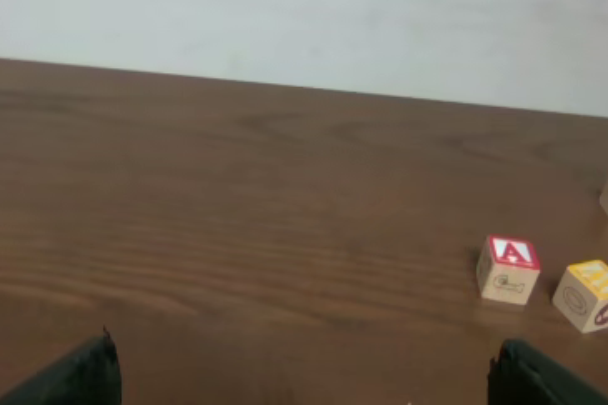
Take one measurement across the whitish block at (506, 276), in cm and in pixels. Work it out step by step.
Real size ≈ 4.1 cm
Opposite edges: (502, 301), (514, 239)
Apparent size = sqrt((514 - 502)^2 + (301 - 239)^2) = 63 px
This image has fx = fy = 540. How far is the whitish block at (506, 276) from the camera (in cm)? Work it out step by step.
Depth = focal length * real size / apparent size = 540 * 4.1 / 63 = 35.1 cm
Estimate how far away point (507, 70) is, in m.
0.595
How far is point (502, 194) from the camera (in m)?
0.464
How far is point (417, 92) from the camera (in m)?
0.610
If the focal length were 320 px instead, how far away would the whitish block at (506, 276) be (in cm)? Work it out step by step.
Depth = focal length * real size / apparent size = 320 * 4.1 / 63 = 20.8 cm
